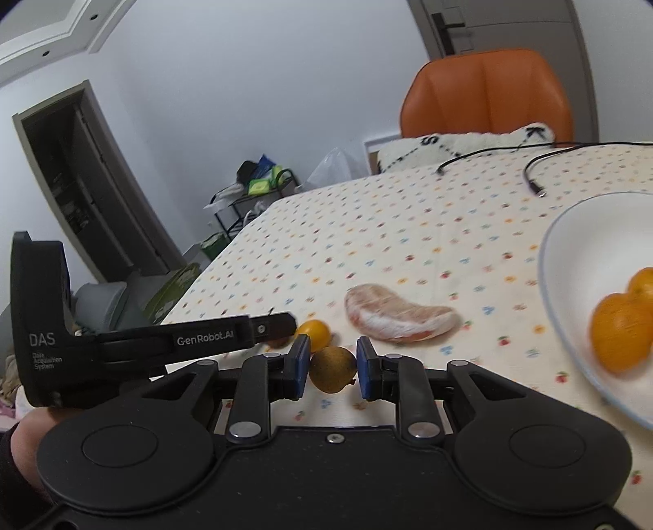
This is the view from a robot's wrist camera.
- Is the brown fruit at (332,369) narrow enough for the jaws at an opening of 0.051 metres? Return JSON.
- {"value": true}
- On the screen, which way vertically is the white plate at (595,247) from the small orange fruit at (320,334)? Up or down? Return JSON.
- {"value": "up"}
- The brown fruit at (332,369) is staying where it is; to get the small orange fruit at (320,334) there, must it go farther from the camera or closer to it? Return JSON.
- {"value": "closer"}
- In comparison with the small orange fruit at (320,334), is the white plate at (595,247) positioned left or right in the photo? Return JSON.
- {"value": "right"}
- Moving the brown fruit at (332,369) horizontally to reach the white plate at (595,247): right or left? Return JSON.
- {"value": "right"}
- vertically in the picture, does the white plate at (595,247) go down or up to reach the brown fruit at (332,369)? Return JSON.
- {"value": "down"}
